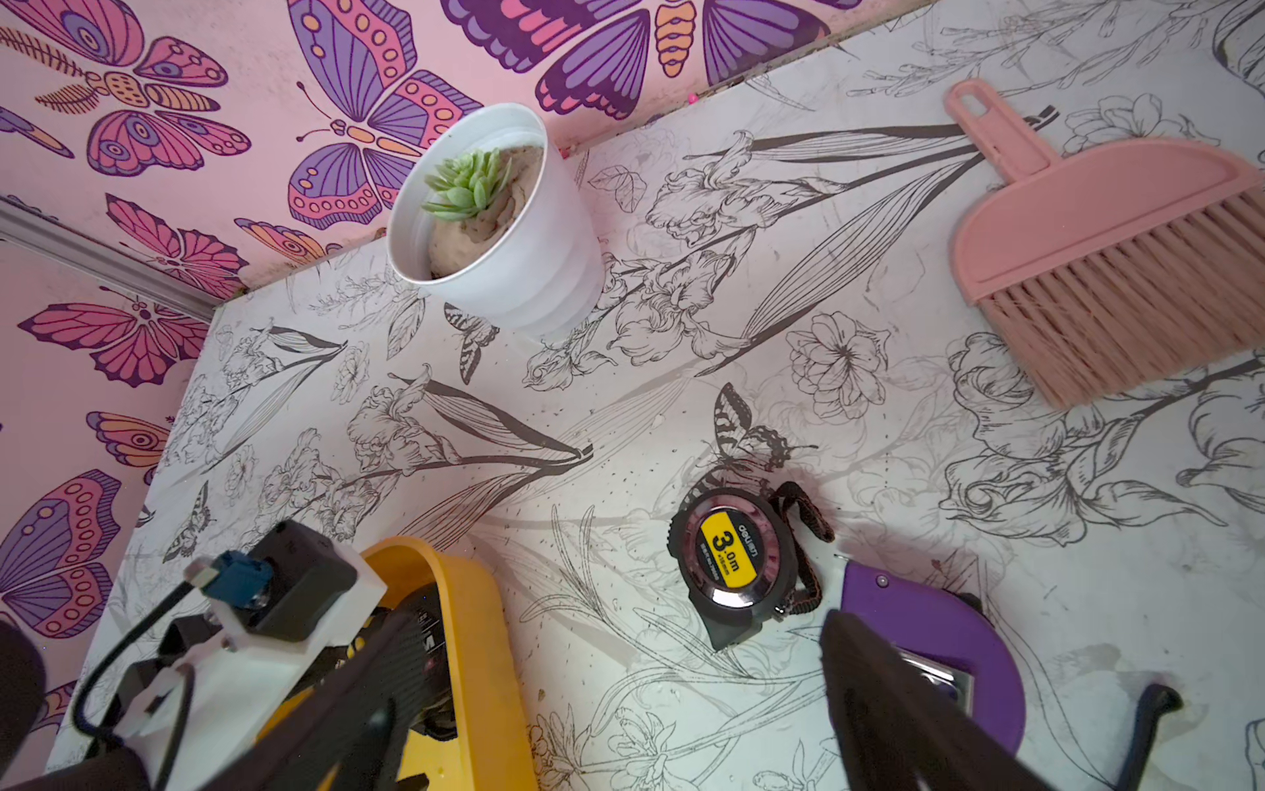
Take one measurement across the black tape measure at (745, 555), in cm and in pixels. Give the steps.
Actual span ~ 7.8 cm
Edges: (686, 581), (825, 522)
Apparent span = sqrt((825 - 686)**2 + (581 - 522)**2) = 151 px
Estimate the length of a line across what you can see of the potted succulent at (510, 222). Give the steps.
Actual span ~ 10.6 cm
Edges: (463, 311), (551, 146)
Apparent span = sqrt((551 - 463)**2 + (311 - 146)**2) = 187 px
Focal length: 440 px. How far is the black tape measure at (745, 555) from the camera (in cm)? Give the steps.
Depth = focal length * actual span / apparent span = 440 * 7.8 / 151 = 22.7 cm
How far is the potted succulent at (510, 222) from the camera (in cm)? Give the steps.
Depth = focal length * actual span / apparent span = 440 * 10.6 / 187 = 24.9 cm
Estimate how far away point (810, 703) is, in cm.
21.5
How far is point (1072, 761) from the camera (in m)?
0.17
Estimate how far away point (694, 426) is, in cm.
28.6
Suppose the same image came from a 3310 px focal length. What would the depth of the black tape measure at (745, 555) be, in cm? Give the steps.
Depth = focal length * actual span / apparent span = 3310 * 7.8 / 151 = 171.0 cm
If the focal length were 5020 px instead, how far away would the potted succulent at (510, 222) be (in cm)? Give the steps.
Depth = focal length * actual span / apparent span = 5020 * 10.6 / 187 = 284.6 cm
